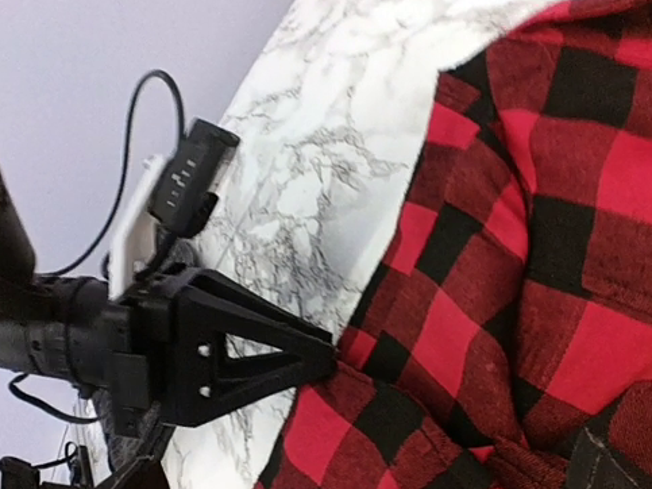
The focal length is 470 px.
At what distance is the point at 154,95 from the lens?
563 mm

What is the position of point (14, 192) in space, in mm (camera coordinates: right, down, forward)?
(-409, -69, 515)

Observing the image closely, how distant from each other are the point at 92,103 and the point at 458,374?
553 mm

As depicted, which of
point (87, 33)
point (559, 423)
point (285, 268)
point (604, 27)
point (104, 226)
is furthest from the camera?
point (104, 226)

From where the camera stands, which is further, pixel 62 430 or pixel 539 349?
pixel 62 430

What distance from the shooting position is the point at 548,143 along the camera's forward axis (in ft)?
0.597

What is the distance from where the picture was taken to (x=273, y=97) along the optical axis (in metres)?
0.476

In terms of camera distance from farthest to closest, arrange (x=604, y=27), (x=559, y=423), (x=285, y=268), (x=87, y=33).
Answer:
(x=87, y=33), (x=285, y=268), (x=604, y=27), (x=559, y=423)

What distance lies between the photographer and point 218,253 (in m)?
0.436

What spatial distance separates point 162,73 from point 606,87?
0.525 metres

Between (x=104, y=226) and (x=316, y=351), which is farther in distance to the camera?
(x=104, y=226)

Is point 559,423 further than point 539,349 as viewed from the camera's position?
No

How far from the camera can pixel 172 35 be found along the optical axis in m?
0.551

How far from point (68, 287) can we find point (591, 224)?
0.807 ft

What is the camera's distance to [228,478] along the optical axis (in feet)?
0.995

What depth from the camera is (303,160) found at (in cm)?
37.9

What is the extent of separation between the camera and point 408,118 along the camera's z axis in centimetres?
29.9

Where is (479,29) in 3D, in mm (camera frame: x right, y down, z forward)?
(101, -144, 276)

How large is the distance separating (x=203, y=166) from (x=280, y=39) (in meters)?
0.396

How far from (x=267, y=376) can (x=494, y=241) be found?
0.419 ft

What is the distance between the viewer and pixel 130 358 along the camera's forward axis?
0.183m

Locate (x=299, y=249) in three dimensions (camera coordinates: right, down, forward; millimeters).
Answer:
(-19, 3, 337)

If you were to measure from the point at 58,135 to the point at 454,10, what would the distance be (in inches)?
19.39
